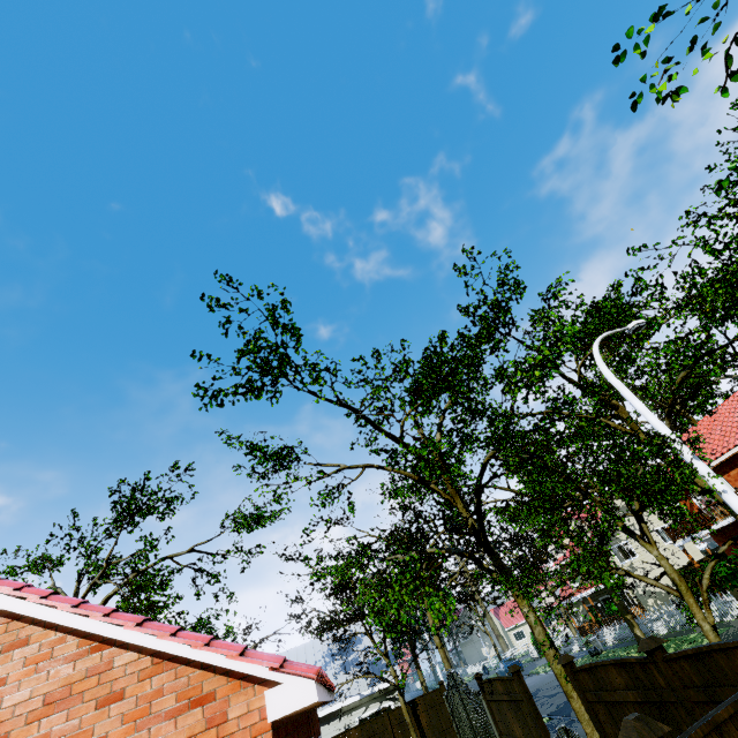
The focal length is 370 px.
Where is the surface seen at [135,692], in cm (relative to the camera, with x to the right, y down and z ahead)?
(-300, 415, 473)

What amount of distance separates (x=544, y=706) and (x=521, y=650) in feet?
162

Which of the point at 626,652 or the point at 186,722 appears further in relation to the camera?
the point at 626,652

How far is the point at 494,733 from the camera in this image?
12.4 m

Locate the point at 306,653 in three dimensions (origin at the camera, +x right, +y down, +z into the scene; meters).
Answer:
(-3.74, 16.92, 21.97)

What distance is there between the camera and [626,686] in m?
6.31

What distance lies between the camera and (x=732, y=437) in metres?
22.5

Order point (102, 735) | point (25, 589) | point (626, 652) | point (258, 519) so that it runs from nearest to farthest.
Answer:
point (102, 735), point (25, 589), point (258, 519), point (626, 652)

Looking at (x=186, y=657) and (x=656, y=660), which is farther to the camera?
(x=656, y=660)

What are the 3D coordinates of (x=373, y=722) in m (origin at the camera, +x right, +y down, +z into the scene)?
(0.19, 16.31, 17.03)

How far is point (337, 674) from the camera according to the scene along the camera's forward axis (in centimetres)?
2011

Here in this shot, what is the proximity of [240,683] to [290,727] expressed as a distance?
6.81ft

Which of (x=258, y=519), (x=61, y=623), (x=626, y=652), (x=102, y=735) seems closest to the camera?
(x=102, y=735)

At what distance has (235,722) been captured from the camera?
15.1 ft

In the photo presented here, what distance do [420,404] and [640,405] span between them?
25.7 feet

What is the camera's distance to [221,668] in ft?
16.2

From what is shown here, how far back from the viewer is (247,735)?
453 cm

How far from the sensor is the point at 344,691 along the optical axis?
1900 cm

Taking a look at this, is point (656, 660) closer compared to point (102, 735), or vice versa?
point (102, 735)

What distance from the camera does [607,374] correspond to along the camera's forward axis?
30.3 ft

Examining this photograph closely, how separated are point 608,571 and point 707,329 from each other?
7.27 meters

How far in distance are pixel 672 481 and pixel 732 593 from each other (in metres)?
23.6

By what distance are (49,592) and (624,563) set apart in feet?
127
